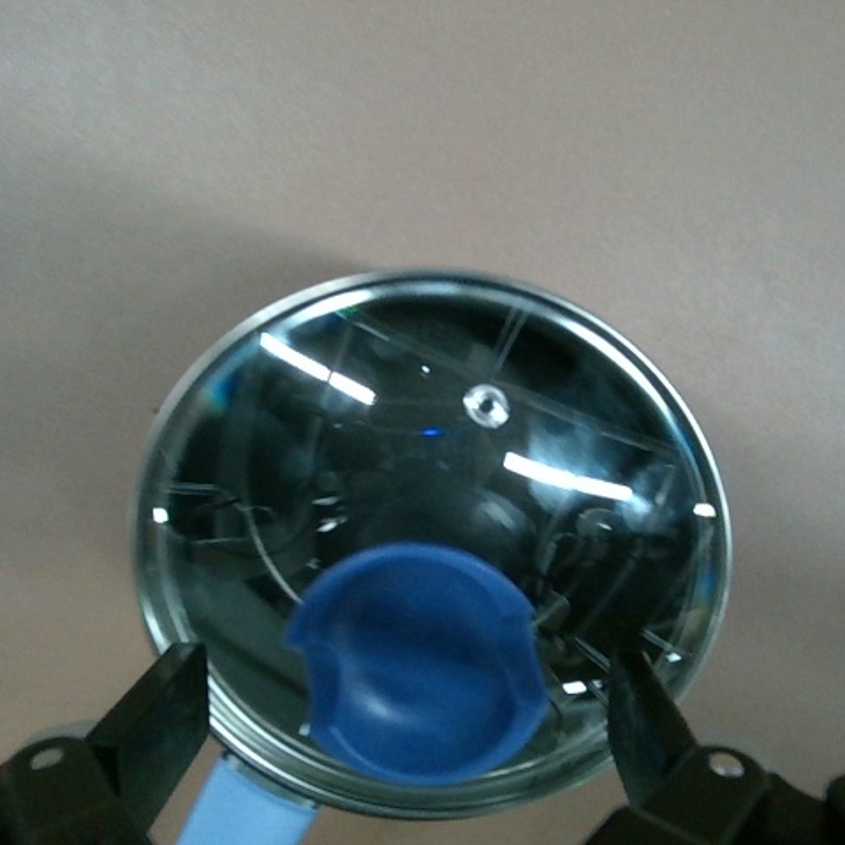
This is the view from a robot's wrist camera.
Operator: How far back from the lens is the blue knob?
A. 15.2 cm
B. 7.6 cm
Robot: A
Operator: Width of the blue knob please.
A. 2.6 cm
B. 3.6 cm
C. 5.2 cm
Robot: C
